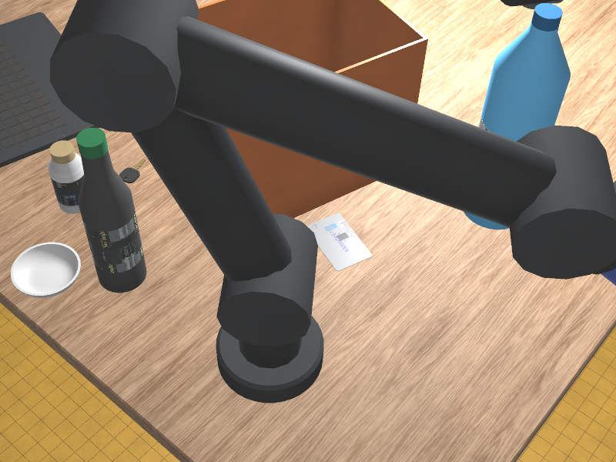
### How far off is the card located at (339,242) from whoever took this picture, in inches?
Looks like 42.6 inches.

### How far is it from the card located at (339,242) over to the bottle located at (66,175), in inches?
Just about 14.1 inches.

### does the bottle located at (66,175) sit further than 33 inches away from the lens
yes

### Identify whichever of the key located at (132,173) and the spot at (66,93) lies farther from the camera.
It would be the key located at (132,173).

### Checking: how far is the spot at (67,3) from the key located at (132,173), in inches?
Estimated: 17.4 inches.

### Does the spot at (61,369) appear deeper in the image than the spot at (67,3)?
yes

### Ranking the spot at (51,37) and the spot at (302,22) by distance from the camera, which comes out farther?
My answer is the spot at (51,37).

